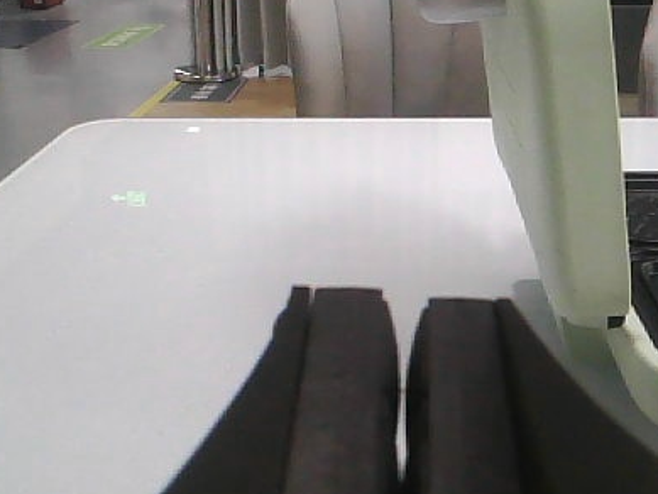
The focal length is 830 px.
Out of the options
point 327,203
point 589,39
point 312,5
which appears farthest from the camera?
point 312,5

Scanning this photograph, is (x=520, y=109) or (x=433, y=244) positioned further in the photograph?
(x=433, y=244)

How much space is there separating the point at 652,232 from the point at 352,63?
49.67 inches

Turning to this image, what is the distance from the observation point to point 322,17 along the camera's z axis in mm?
1606

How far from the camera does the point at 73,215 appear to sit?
0.689 meters

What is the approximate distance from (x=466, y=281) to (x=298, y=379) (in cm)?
47.1

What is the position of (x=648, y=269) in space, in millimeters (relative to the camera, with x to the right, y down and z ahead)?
(173, 13, 440)

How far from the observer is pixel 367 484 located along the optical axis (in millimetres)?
81

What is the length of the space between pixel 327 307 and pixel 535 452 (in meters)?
0.037

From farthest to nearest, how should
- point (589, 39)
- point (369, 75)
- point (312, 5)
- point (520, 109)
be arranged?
point (369, 75), point (312, 5), point (520, 109), point (589, 39)

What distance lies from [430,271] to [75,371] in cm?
23.2

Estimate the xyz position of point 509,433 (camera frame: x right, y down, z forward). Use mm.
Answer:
(19, 20, 89)

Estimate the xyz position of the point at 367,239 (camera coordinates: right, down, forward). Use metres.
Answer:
(0.029, -0.006, 0.628)

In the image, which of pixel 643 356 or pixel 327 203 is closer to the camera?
pixel 643 356

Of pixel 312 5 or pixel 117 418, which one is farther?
pixel 312 5

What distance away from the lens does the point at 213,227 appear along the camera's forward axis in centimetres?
65.8

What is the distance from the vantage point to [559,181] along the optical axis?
12.44 inches

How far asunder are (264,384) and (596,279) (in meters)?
0.262

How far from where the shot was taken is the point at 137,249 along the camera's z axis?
0.626 m

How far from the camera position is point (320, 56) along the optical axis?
161.4cm

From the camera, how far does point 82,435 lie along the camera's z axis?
438 millimetres

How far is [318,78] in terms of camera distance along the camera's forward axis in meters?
1.622

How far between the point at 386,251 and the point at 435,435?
20.37 inches
